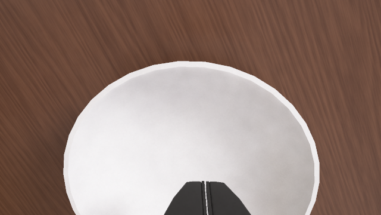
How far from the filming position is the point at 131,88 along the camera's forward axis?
18.0cm

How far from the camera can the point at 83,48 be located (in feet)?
0.644

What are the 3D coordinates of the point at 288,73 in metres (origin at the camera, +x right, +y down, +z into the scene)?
(0.067, -0.023, 0.198)

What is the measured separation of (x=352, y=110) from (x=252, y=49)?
85 millimetres

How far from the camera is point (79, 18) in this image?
0.190 m

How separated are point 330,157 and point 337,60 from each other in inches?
2.95

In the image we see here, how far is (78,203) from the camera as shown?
0.195 m

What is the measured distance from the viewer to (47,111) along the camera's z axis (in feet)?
0.702

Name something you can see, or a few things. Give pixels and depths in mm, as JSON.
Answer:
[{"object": "bowl", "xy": [189, 143], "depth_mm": 214}]

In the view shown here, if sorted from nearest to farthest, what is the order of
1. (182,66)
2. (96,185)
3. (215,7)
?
(182,66), (215,7), (96,185)

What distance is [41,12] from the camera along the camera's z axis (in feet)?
0.620

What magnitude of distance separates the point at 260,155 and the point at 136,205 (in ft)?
0.343

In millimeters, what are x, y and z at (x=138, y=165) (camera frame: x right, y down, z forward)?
(-40, 45, 222)

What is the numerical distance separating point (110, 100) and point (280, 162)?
12.5 centimetres

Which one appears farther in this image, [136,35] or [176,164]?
[176,164]

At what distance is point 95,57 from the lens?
0.198 metres

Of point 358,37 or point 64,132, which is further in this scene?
point 64,132

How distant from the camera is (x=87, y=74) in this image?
0.666ft
